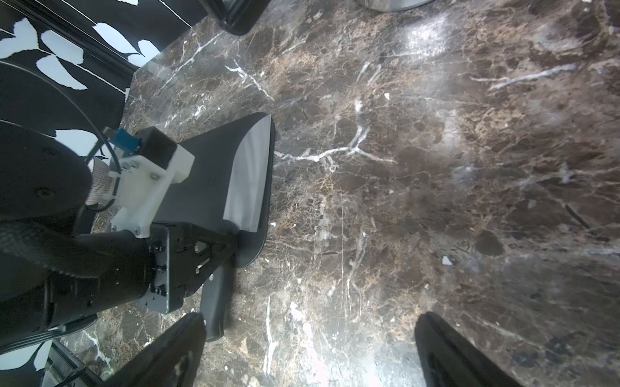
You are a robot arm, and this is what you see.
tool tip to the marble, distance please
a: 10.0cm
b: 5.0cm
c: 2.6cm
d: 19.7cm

d: 19.7cm

